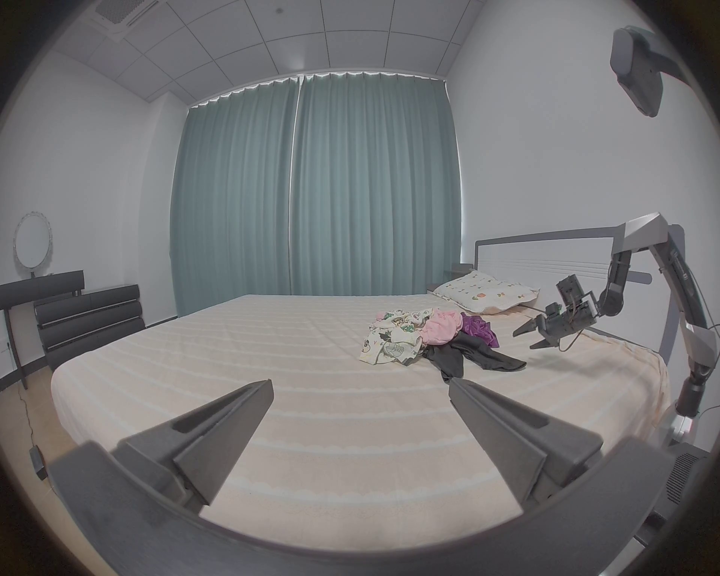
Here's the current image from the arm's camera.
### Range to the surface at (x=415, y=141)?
Estimated at 5.4 feet.

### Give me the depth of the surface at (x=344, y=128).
Maybe 5.3 feet.

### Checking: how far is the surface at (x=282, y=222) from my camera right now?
The depth is 5.8 feet.

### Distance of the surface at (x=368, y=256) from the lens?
Around 6.0 feet.

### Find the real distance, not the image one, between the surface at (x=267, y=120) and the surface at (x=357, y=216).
About 5.0 feet apart.

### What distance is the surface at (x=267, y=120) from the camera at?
I'd estimate 5.2 feet.

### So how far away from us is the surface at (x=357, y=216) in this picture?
It's roughly 5.8 feet from the lens.

